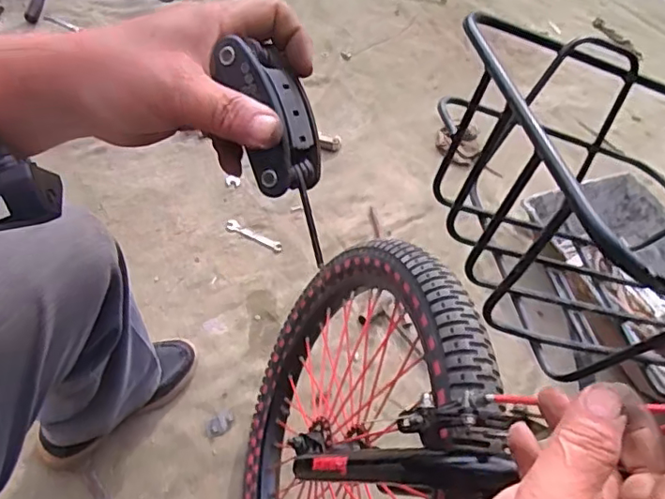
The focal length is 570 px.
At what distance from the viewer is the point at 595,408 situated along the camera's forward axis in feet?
0.861

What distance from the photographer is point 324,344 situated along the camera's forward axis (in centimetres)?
103.8

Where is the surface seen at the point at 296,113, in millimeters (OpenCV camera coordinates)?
(-21, -74, 309)

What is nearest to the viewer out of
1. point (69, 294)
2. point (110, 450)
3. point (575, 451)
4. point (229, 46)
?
point (575, 451)

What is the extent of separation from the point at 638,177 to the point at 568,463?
1.177 m

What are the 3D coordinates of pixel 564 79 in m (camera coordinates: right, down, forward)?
(0.601, -0.454, 1.603)

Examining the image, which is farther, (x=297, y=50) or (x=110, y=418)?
(x=110, y=418)

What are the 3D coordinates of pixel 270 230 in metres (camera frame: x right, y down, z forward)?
(-0.131, -0.039, 1.135)

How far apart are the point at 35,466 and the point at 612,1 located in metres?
1.957

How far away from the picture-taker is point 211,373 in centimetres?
92.8

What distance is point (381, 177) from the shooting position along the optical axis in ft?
4.223

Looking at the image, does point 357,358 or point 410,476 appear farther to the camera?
point 357,358

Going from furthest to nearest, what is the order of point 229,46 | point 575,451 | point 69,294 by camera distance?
point 69,294, point 229,46, point 575,451

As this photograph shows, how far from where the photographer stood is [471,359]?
0.497m

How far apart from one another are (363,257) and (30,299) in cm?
38.5

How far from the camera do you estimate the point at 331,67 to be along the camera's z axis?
4.651 feet

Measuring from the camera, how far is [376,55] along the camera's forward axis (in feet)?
4.984

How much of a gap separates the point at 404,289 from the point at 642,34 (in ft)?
5.223

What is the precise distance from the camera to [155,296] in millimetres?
985

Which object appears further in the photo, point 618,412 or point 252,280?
point 252,280

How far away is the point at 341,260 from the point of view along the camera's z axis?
0.741 meters

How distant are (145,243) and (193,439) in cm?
37.4

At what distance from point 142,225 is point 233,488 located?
499 mm
